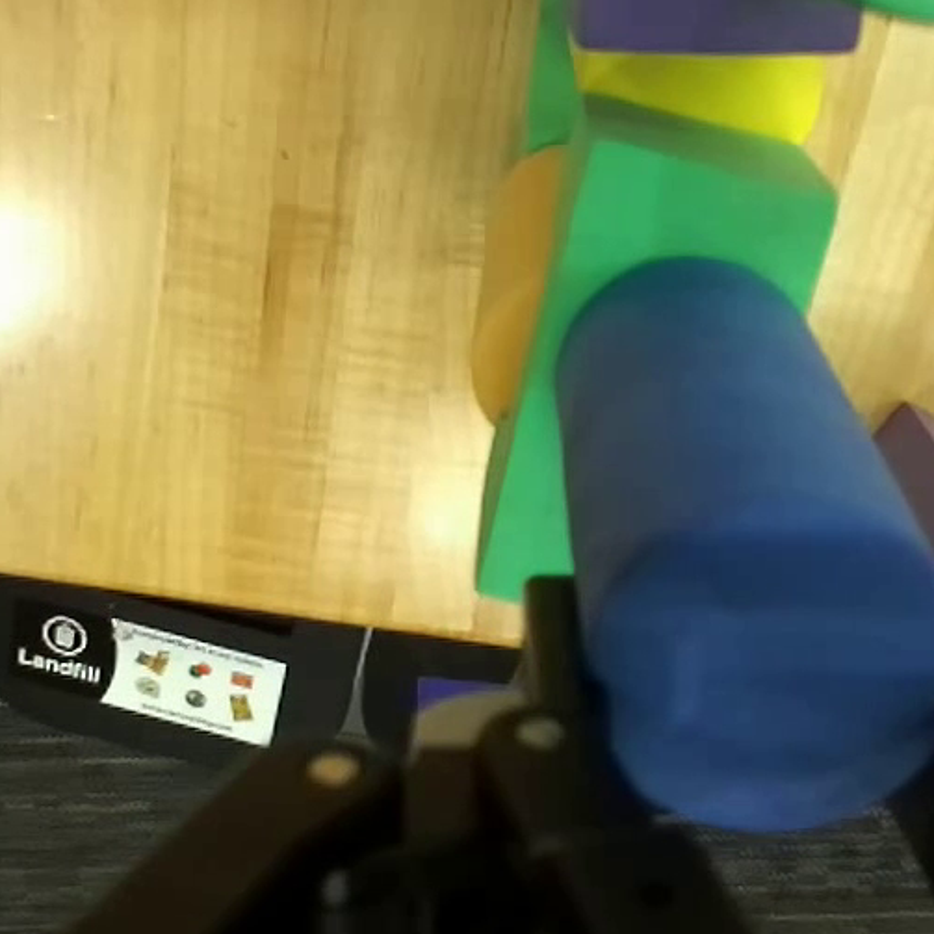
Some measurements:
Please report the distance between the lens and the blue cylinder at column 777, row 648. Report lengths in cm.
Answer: 13.4 centimeters
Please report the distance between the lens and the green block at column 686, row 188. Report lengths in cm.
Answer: 19.0 centimeters
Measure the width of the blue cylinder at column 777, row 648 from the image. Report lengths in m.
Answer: 0.036 meters
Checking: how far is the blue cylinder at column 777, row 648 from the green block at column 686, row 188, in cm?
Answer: 8.1 centimeters
